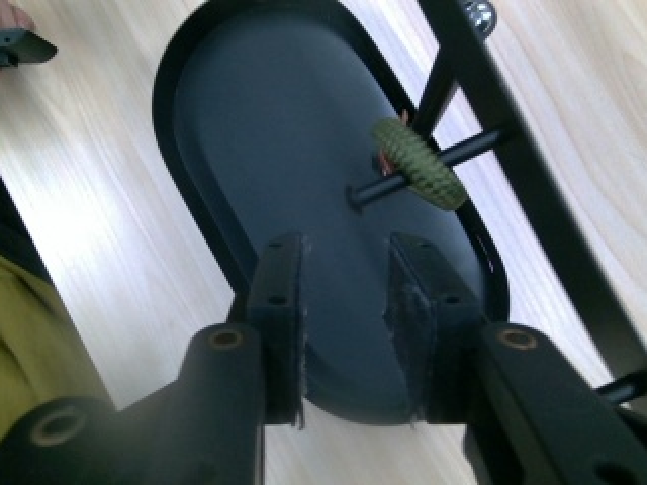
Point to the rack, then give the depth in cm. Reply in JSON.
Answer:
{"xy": [528, 172], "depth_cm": 10.6}

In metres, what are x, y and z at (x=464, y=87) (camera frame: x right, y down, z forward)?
(0.038, -0.042, 0.119)

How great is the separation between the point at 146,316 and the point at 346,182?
0.571ft

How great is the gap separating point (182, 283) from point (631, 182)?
0.305 metres

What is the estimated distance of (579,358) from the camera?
0.287 metres

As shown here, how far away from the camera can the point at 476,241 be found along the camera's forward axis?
11.21 inches

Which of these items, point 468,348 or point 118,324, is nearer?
point 468,348

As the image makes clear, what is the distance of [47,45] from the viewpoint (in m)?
0.223

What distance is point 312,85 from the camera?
300 millimetres

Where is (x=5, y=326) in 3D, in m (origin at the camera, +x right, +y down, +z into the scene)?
(-0.275, 0.073, 0.368)

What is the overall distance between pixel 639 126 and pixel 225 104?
0.270m

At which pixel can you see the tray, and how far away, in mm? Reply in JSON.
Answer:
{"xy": [286, 130], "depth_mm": 303}

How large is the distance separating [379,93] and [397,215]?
82mm

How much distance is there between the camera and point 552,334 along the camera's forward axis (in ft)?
0.949

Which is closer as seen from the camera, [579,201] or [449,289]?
[449,289]

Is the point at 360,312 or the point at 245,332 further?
the point at 360,312

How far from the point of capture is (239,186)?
12.08 inches

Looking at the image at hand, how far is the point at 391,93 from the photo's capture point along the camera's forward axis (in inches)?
11.40

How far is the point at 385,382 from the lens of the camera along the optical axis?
0.297 metres
